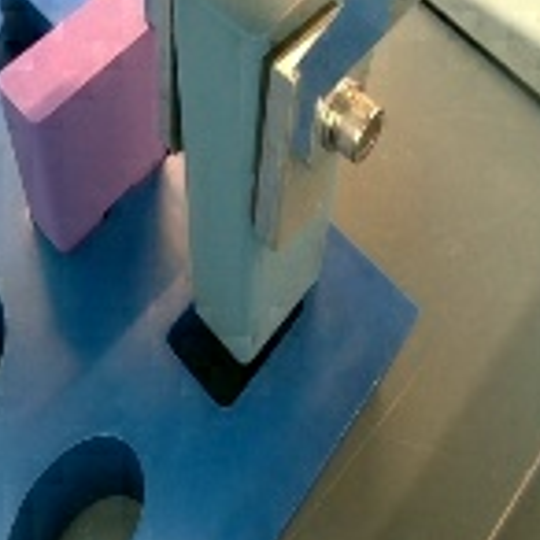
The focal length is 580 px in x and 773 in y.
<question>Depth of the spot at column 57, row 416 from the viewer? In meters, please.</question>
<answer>About 0.175 meters.</answer>
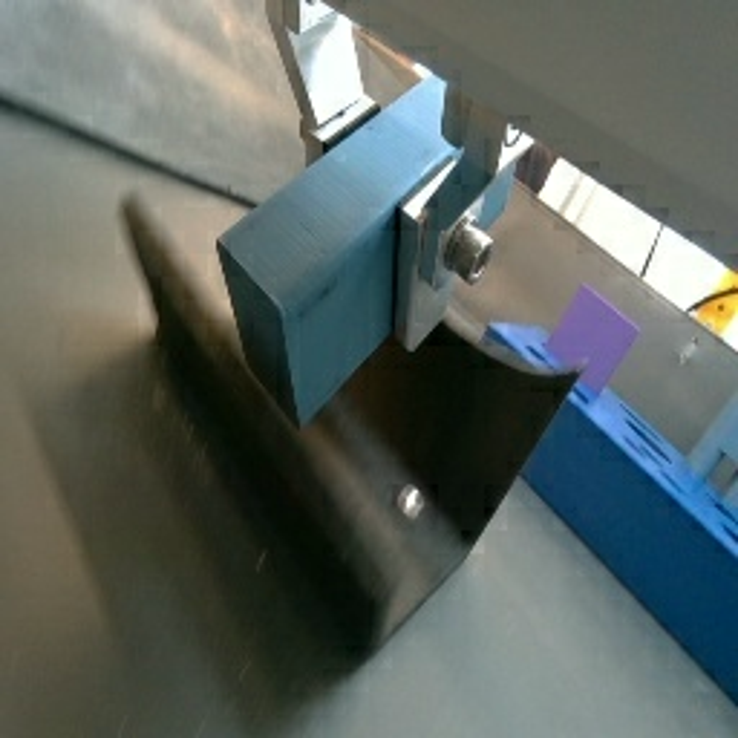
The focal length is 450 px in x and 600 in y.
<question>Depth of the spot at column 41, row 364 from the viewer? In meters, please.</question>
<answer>About 0.128 meters.</answer>
